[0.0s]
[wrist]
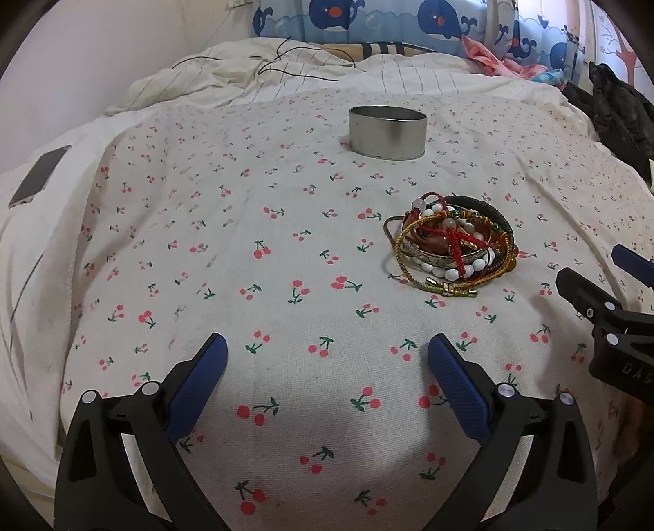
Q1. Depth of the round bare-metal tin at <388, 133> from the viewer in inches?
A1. 10

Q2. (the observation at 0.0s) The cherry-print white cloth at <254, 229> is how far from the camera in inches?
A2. 8

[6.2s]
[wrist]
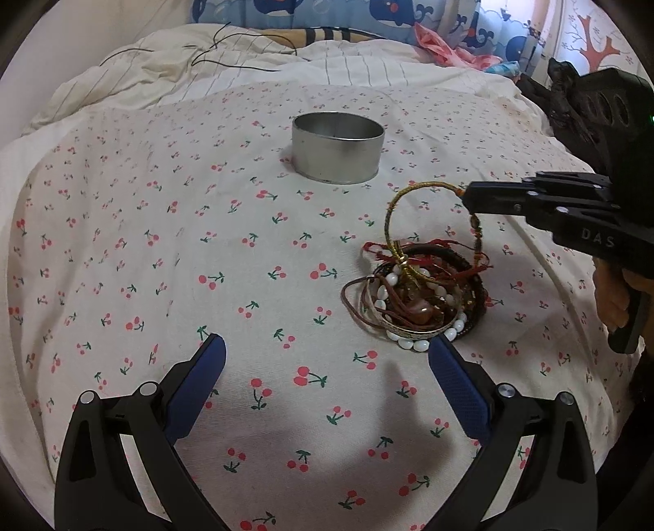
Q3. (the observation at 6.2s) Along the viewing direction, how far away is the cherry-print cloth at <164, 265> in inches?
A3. 7

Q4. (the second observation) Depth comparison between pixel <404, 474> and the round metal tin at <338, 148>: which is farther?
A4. round metal tin at <338, 148>

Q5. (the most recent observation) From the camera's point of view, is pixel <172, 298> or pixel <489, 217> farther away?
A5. pixel <489, 217>

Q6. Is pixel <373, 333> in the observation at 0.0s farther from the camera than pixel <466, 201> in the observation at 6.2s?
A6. No.

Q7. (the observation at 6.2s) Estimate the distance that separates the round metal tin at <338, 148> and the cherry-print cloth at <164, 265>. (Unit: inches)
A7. 7

